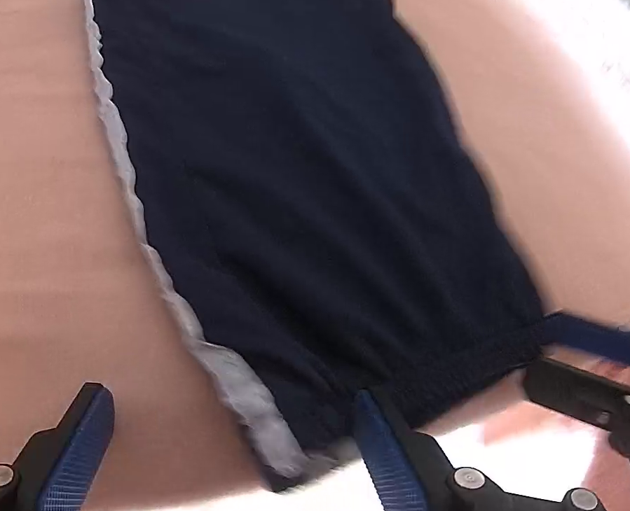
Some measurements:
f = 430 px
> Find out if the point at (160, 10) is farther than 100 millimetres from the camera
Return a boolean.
True
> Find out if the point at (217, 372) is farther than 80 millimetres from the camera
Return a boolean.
True
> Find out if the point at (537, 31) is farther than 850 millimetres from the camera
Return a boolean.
False
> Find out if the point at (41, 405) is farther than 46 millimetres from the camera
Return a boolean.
True
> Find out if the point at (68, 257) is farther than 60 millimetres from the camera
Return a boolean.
True
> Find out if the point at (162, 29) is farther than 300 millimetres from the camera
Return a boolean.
False
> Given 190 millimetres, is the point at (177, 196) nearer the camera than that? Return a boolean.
True
